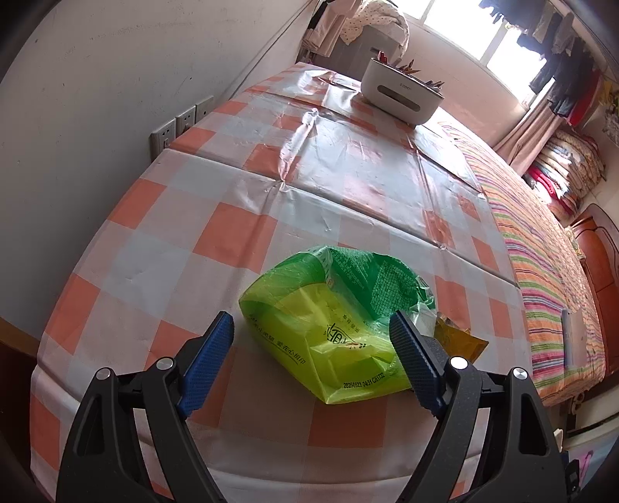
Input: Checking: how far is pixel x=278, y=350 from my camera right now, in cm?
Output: 11.5 centimeters.
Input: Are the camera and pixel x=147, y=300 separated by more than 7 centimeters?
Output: Yes.
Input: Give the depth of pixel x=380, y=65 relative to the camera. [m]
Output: 0.404 meters.
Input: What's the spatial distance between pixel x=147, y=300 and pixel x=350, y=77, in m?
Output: 1.948 meters.
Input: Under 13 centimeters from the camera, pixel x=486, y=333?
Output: No.
